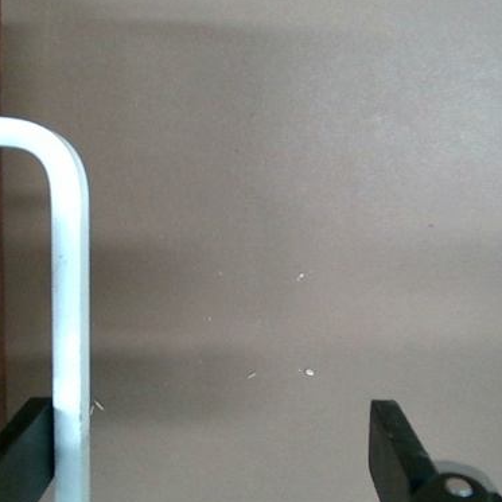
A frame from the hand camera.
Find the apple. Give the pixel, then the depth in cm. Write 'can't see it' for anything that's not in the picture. can't see it
Give a pixel on the handle bar, and its distance along the optical axis in cm. Write 'can't see it' for anything that's not in the picture. (72, 310), 13.6 centimeters
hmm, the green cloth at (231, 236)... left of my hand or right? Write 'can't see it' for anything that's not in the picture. can't see it
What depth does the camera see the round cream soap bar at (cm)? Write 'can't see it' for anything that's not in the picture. can't see it
